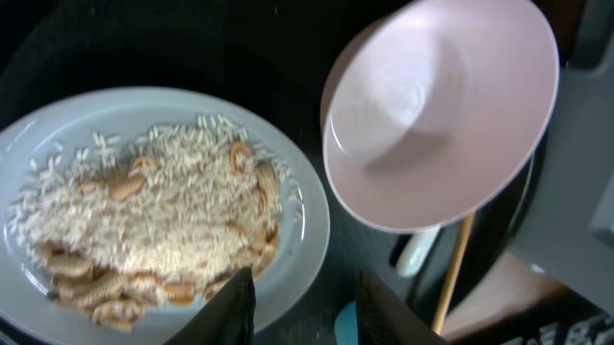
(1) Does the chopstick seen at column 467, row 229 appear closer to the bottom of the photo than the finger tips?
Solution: No.
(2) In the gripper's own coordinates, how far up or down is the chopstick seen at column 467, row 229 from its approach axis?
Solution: Down 7.0 centimeters.
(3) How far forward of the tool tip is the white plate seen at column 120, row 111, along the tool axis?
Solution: 7.5 centimeters.
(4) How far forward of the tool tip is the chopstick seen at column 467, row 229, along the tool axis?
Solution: 12.2 centimeters.
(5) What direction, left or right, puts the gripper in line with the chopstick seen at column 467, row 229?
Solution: Right.
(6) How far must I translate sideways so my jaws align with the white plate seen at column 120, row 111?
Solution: Left 8.9 centimeters.
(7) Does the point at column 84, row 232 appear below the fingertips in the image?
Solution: No.
